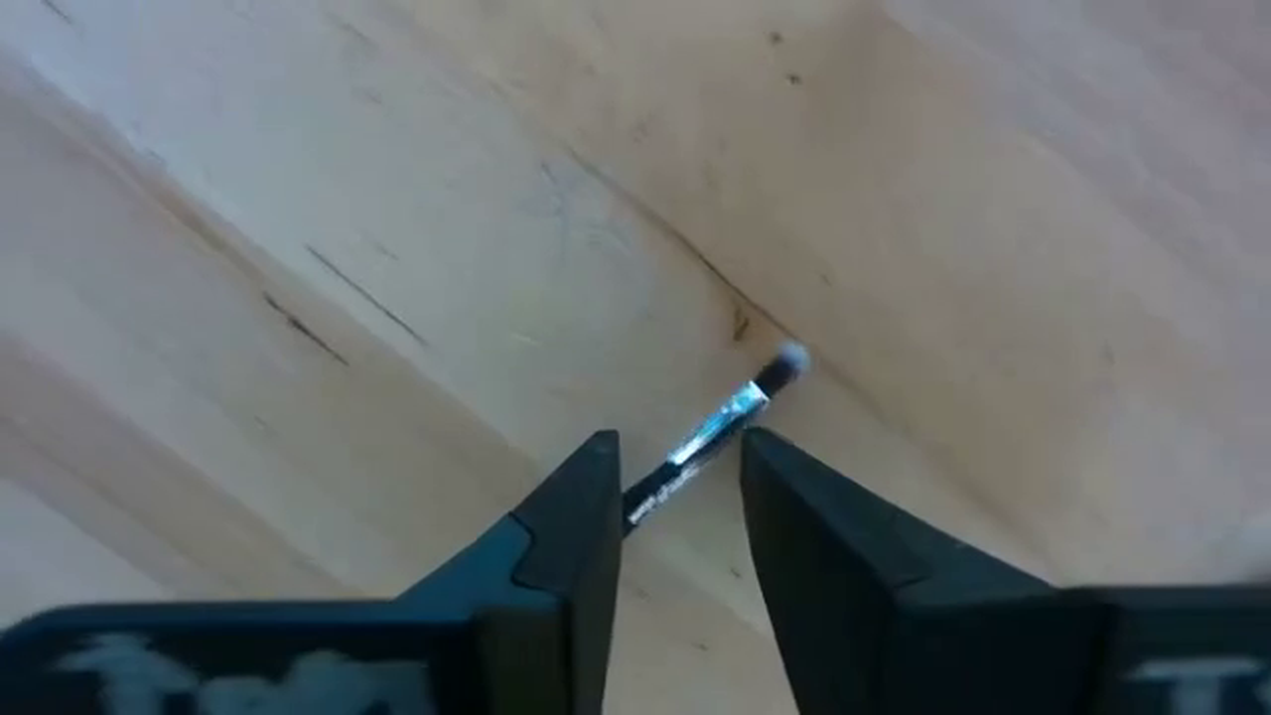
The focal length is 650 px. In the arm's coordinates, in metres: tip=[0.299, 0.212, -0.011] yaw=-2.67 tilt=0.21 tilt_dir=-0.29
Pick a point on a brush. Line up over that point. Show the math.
Brush: at (650, 493)
Where the gripper would land: (693, 460)
Gap right in the image: about -0.007 m
Gap up in the image: about -0.004 m
Image right, in the arm's axes = (cos(yaw), sin(yaw)) = (cos(-2.67), sin(-2.67)) = (-0.891, -0.454)
Image up, in the arm's axes = (-sin(yaw), cos(yaw)) = (0.454, -0.891)
Move = gap right * image right + gap up * image up = -0.007 * (-0.891, -0.454) + (-0.004) * (0.454, -0.891) = (0.004, 0.007) m
New position = tip + move = (0.299, 0.212) + (0.004, 0.007) = (0.303, 0.219) m
Length of the move = sqrt(0.004^2 + 0.007^2) = 0.008 m
Already lined up (within 0.02 m)? 0.008 < 0.02, so yes
